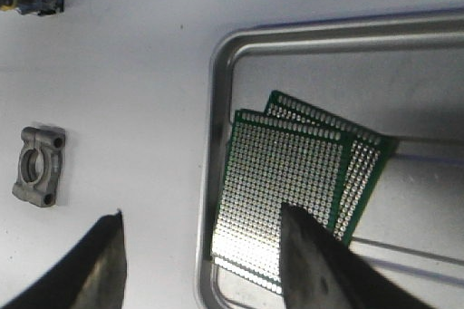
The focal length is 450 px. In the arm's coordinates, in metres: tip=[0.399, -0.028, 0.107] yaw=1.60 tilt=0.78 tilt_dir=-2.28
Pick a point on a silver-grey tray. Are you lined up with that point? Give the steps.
Silver-grey tray: at (404, 77)
Where the gripper would land if lowered straight down: (338, 216)
Offset right in the image ≈ 0.032 m
Offset up in the image ≈ 0.057 m
Image right, in the arm's axes = (cos(yaw), sin(yaw)) = (cos(1.60), sin(1.60)) = (-0.029, 1.000)
Image up, in the arm's axes = (-sin(yaw), cos(yaw)) = (-1.000, -0.029)
Move = offset right × image right + offset up × image up = 0.032 × (-0.029, 1.000) + 0.057 × (-1.000, -0.029) = (-0.058, 0.030) m
Goal = tip + move = (0.399, -0.028) + (-0.058, 0.030) = (0.341, 0.002) m
Length of the move = √((-0.058)² + 0.030²) = 0.065 m
Lined up (within 0.02 m)? 0.065 ≥ 0.02, so no
